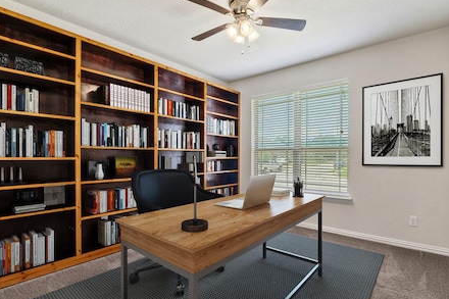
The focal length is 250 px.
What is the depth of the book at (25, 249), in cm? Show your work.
Edge pixels: (25, 233), (27, 268)
Real span: about 31.7 cm
Span in the image = sqrt((27 - 25)^2 + (268 - 233)^2) = 35 px
Depth = focal length * real span / span in the image = 250 * 31.7 / 35 = 226.4 cm
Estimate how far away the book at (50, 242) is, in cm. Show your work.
Edge pixels: (48, 227), (51, 262)
Real span: about 33.3 cm
Span in the image = sqrt((51 - 48)^2 + (262 - 227)^2) = 35 px
Depth = focal length * real span / span in the image = 250 * 33.3 / 35 = 237.9 cm
